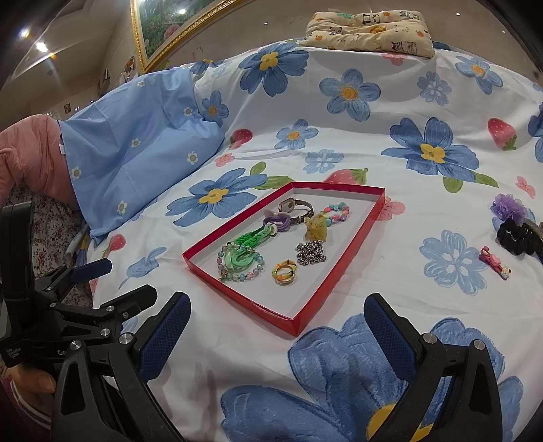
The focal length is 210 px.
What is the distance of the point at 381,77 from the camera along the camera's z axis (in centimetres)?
41.6

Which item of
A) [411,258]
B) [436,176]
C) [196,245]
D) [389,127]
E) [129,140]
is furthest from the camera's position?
[129,140]

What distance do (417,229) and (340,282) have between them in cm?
15.1

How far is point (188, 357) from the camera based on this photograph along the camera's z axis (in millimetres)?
155

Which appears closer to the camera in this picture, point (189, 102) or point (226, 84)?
point (226, 84)

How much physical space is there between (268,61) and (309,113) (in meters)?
0.24

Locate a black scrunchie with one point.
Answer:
[516, 236]

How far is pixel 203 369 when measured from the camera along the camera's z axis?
14.7 centimetres

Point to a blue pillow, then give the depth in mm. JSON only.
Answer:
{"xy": [135, 146], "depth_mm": 667}

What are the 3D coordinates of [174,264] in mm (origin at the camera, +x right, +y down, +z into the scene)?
(-152, 46, 286)

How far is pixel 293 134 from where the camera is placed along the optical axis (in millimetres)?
616

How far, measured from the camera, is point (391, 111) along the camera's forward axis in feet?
1.48

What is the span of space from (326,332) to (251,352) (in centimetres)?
6.8

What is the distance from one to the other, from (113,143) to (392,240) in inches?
36.17

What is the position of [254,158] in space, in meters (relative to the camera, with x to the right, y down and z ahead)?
(-0.069, -0.241, 0.643)

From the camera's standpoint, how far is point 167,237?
1.282ft

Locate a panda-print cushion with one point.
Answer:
(369, 29)

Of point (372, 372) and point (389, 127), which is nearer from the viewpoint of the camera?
point (372, 372)

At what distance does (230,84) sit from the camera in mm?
637

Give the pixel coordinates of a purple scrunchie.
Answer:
(507,205)

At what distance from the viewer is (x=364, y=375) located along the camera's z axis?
0.11 metres

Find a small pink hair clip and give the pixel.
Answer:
(493, 261)
